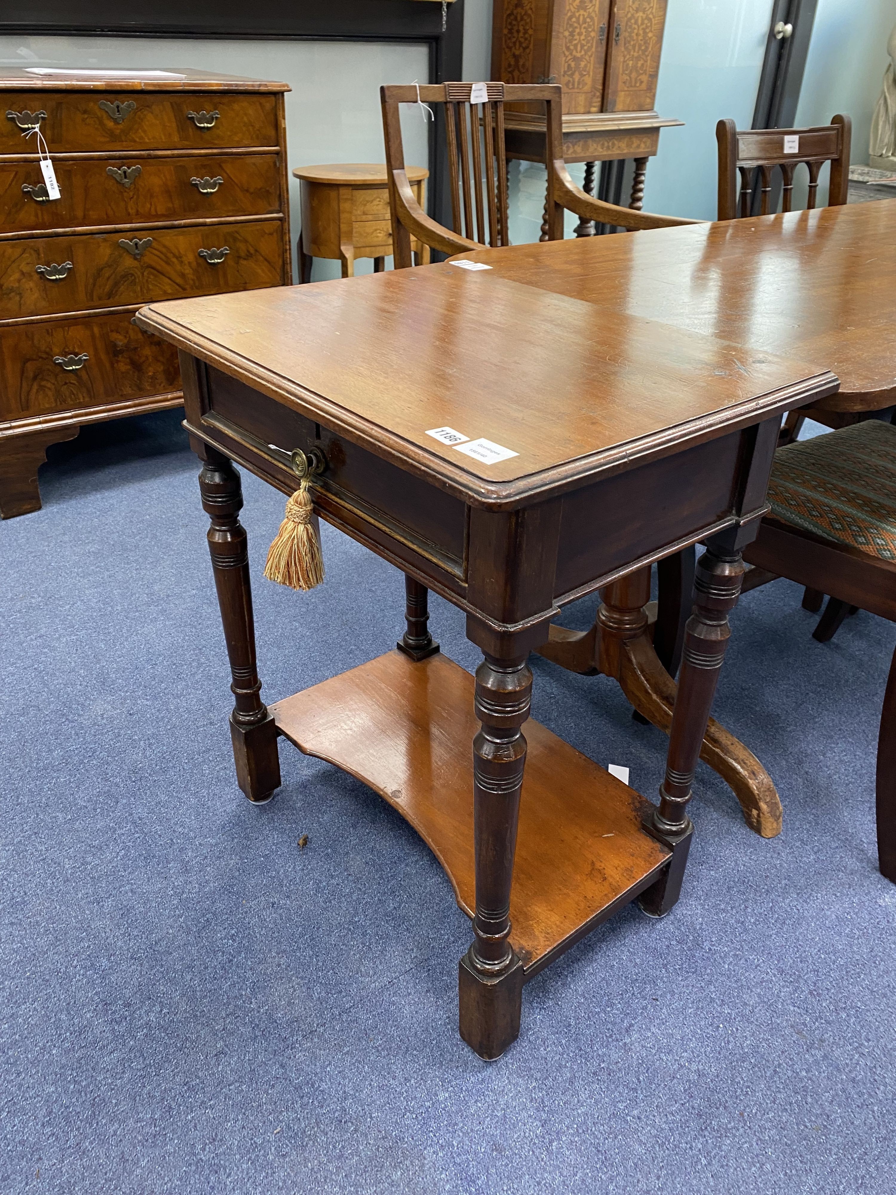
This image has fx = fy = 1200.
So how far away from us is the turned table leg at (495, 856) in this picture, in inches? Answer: Depth: 54.2 in.
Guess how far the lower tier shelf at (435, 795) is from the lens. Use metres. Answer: It's about 1.782 m away.
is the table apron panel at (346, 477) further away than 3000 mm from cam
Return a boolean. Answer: false
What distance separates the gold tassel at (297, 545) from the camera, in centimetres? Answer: It's 137.8 cm away.
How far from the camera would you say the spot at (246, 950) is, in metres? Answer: Its depth is about 1.669 m.
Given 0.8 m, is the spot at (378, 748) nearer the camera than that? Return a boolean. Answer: false
